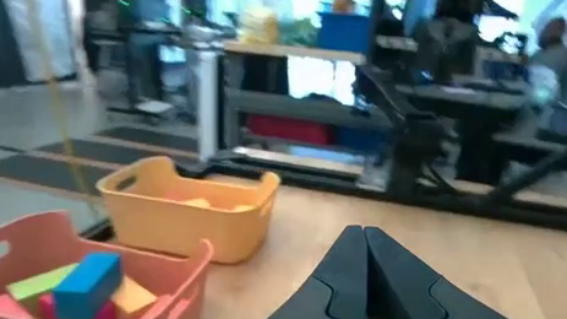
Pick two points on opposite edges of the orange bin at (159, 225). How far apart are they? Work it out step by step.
True span ≈ 19.5 cm
Edge pixels: (104, 196), (268, 221)
Apparent span = √((268 - 104)² + (221 - 196)²) = 166 px
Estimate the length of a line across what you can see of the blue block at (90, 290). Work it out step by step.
True span ≈ 3.7 cm
Edge pixels: (72, 273), (104, 303)
Apparent span = √((104 - 72)² + (303 - 273)²) = 44 px
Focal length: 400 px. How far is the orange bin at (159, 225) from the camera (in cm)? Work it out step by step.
Depth = focal length × true span / apparent span = 400 × 19.5 / 166 = 47.0 cm
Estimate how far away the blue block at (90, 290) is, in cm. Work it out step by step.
Depth = focal length × true span / apparent span = 400 × 3.7 / 44 = 33.6 cm
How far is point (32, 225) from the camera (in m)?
0.395
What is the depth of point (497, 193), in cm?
66.6
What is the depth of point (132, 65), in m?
4.581
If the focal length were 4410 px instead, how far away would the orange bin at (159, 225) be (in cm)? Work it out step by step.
Depth = focal length × true span / apparent span = 4410 × 19.5 / 166 = 518.0 cm
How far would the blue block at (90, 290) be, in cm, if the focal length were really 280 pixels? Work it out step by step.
Depth = focal length × true span / apparent span = 280 × 3.7 / 44 = 23.5 cm
